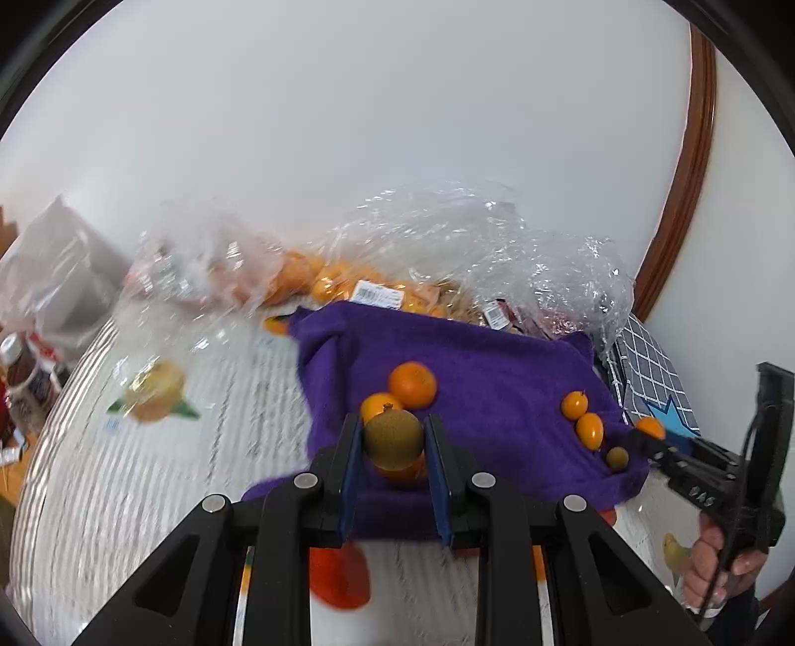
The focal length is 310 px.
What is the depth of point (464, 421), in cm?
26.6
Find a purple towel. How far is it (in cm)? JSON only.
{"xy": [503, 384], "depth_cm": 32.3}
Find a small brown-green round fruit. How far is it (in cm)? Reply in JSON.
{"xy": [393, 434], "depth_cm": 10.8}
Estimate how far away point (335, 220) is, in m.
0.39
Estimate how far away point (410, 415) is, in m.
0.12
